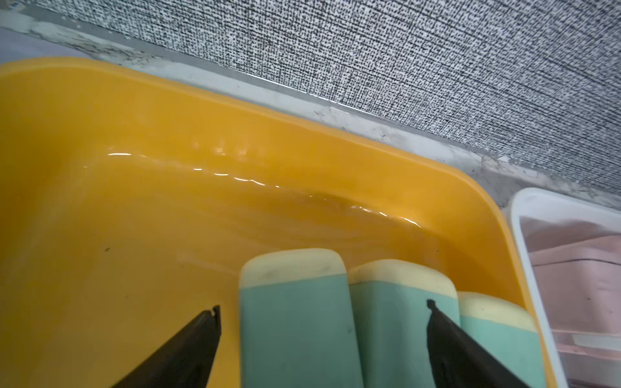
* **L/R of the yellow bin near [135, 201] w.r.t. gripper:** Left.
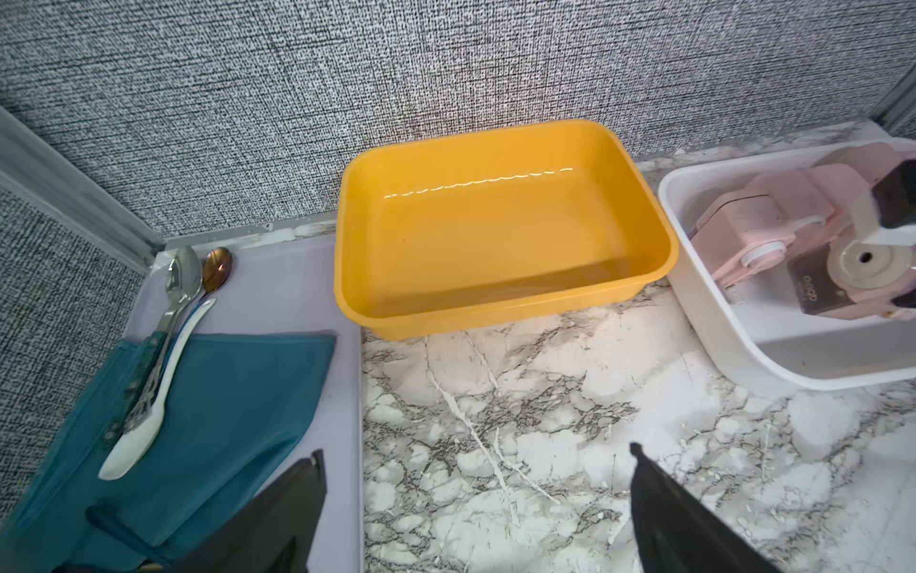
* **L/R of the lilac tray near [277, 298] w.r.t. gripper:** Left.
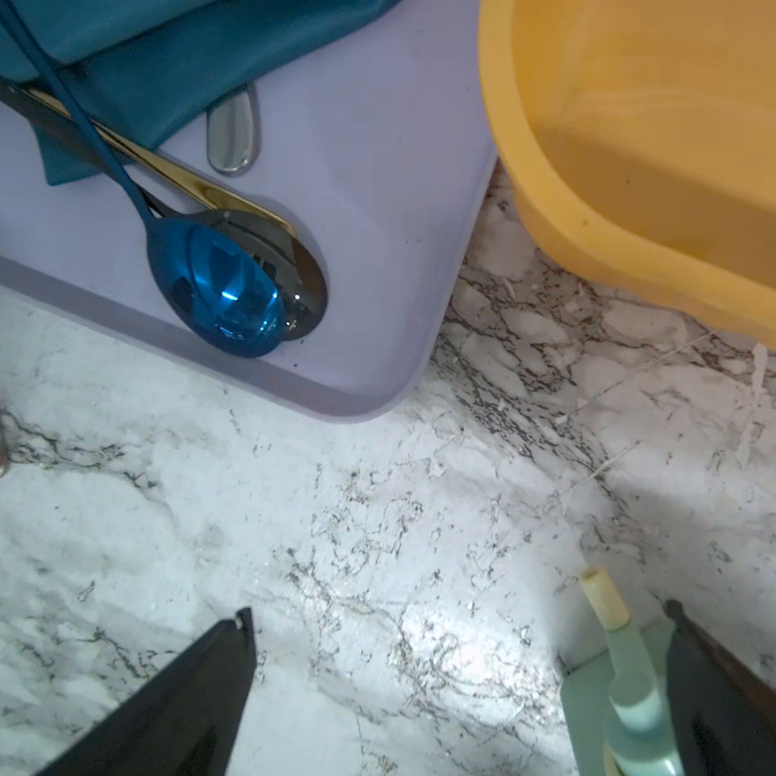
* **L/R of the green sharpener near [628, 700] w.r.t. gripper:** Right.
